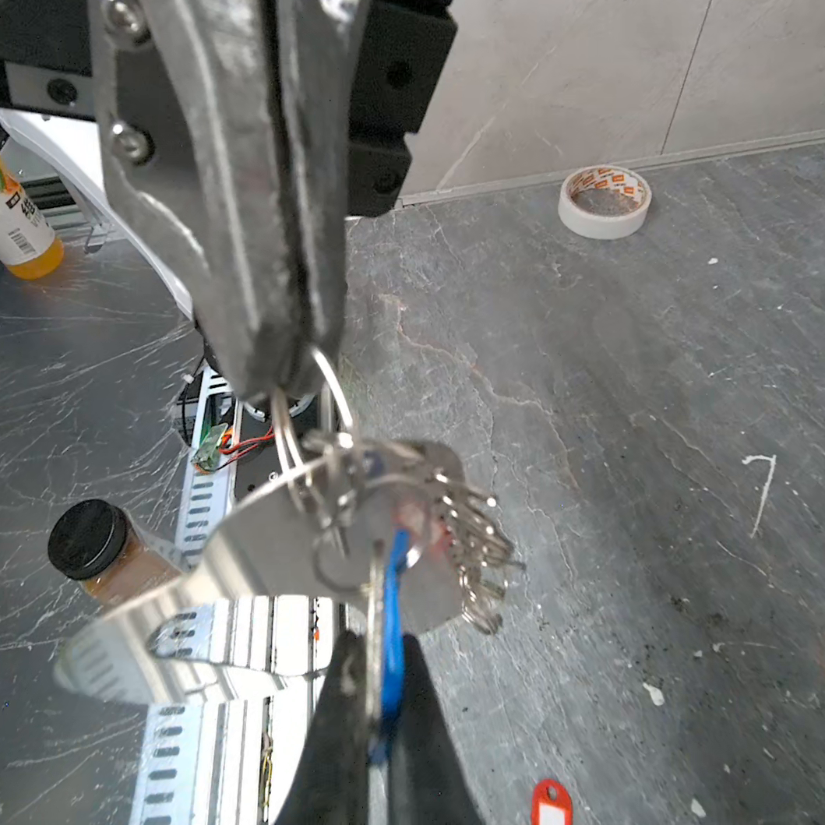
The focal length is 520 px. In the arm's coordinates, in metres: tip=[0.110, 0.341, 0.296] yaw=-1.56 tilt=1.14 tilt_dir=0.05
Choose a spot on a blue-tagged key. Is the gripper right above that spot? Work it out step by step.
Blue-tagged key: at (393, 650)
Where the gripper would land: (375, 657)
Error right in the image: about 0.004 m
Error up in the image: about -0.003 m
Image right, in the arm's axes = (cos(yaw), sin(yaw)) = (cos(-1.56), sin(-1.56)) = (0.011, -1.000)
Image up, in the arm's axes = (-sin(yaw), cos(yaw)) = (1.000, 0.011)
Move = error right * image right + error up * image up = 0.004 * (0.011, -1.000) + (-0.003) * (1.000, 0.011) = (-0.003, -0.004) m
New position = tip + move = (0.110, 0.341) + (-0.003, -0.004) = (0.107, 0.337) m
Length of the move = sqrt((-0.003)^2 + (-0.004)^2) = 0.005 m
Lined up (within 0.02 m)? 0.005 < 0.02, so yes
